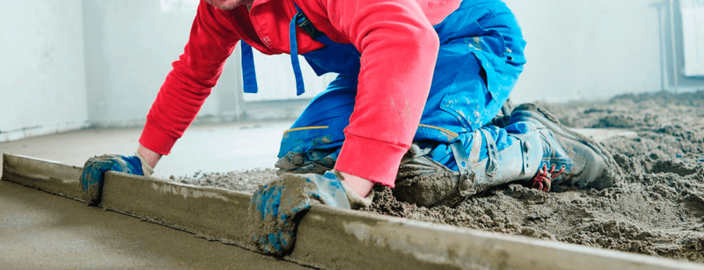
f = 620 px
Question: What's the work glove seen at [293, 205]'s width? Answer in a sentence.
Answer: The work glove seen at [293, 205] has a width of 0.11 m.

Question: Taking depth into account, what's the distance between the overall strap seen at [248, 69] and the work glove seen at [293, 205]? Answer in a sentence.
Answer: In the real scene, the overall strap seen at [248, 69] and the work glove seen at [293, 205] are separated by 0.68 m, point to point.

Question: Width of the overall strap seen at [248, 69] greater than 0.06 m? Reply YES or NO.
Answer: NO

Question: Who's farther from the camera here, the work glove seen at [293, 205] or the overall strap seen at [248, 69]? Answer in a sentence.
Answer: Of the work glove seen at [293, 205] and the overall strap seen at [248, 69], the more remote from the camera is the overall strap.

